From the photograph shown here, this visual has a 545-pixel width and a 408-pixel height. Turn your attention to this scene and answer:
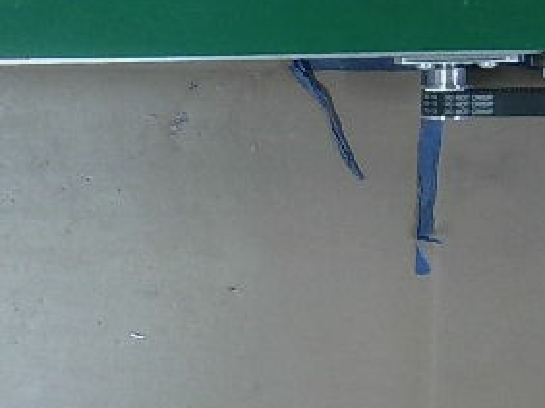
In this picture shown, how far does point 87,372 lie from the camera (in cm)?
44.9

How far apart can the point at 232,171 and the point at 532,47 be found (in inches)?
6.04

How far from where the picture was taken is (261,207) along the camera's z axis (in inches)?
16.90

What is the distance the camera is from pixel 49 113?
1.402 feet

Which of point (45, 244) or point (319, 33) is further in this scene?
point (45, 244)

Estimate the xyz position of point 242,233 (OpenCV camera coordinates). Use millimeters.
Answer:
(-14, 14, 432)

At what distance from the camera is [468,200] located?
1.385 ft

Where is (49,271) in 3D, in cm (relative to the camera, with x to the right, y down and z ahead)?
(-10.8, 3.3, 44.1)

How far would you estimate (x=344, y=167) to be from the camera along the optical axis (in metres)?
0.42

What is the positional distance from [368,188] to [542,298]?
0.10 meters

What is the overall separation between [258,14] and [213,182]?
108 millimetres

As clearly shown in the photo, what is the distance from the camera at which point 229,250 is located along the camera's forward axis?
17.08 inches

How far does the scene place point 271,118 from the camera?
0.42m

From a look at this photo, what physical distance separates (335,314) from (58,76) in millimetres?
172

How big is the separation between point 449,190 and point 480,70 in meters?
0.07

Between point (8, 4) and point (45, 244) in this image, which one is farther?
point (45, 244)

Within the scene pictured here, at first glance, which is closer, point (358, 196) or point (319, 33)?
point (319, 33)

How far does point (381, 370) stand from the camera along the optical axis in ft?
1.44

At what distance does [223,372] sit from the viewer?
44.5cm

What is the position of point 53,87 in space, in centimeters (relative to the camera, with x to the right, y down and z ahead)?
(-10.2, -5.4, 42.5)

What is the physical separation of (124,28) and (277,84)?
9.3 centimetres
